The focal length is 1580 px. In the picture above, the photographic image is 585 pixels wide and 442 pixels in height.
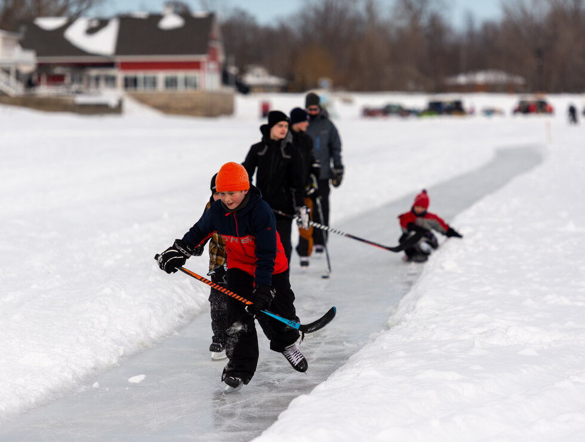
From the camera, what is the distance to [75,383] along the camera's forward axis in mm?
9711

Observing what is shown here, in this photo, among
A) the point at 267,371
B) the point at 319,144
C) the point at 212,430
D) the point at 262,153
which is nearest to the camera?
the point at 212,430

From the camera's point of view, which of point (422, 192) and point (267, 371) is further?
point (422, 192)

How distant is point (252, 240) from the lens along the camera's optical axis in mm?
9281

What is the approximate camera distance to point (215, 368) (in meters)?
10.4

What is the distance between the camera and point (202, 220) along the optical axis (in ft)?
31.3

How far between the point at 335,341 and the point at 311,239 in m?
5.11

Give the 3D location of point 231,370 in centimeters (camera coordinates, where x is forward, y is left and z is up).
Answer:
(939, 36, -89)

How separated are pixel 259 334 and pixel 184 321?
103cm

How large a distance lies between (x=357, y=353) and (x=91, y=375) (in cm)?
177

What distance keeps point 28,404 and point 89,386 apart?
2.48ft

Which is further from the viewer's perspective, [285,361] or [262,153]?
[262,153]

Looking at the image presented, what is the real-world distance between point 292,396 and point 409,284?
21.0 feet

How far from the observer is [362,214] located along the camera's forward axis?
2495 centimetres

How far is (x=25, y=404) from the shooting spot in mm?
8930

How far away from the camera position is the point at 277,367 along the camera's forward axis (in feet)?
34.3

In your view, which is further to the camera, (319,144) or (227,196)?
(319,144)

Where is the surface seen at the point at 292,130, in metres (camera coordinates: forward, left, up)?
(15.07, 0.00, 0.86)

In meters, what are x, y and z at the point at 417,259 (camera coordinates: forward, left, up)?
(17.66, -1.40, -0.43)

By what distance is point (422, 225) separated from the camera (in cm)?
1762

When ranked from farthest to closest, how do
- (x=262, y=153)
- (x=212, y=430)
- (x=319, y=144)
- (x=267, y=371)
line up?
(x=319, y=144) > (x=262, y=153) > (x=267, y=371) > (x=212, y=430)

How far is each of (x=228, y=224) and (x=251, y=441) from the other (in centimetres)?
194

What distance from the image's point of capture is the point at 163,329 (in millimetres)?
12219
